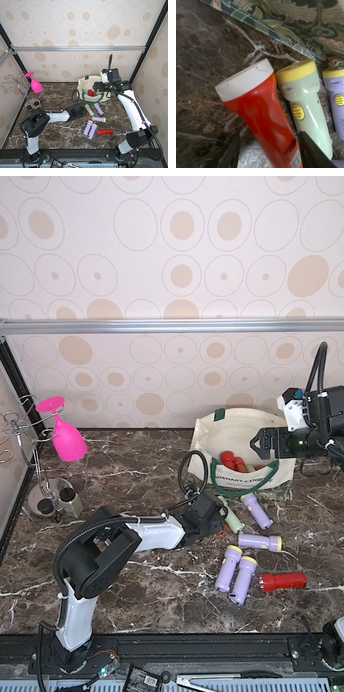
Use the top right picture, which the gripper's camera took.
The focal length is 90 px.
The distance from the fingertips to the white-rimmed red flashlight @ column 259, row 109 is 1.6 inches.
